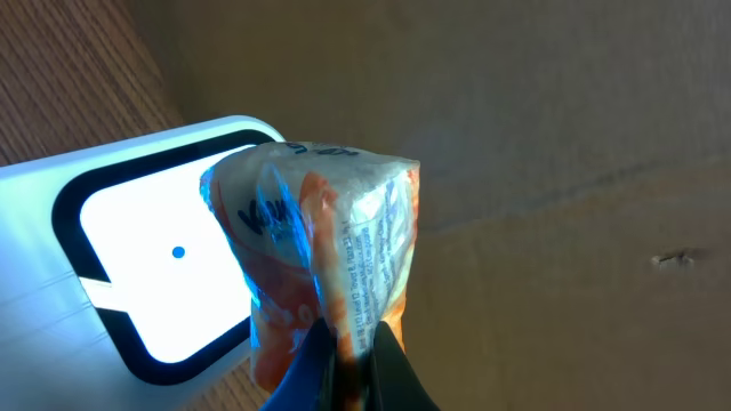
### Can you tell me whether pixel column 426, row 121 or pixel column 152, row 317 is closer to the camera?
pixel column 152, row 317

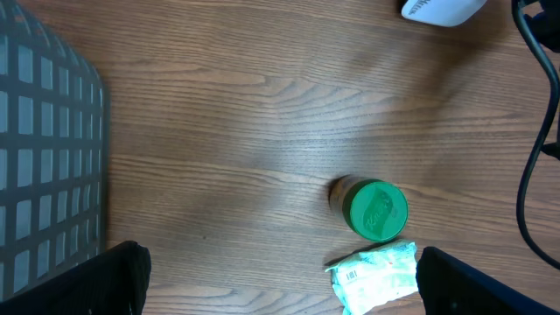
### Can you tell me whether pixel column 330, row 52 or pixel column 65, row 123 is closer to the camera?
pixel column 65, row 123

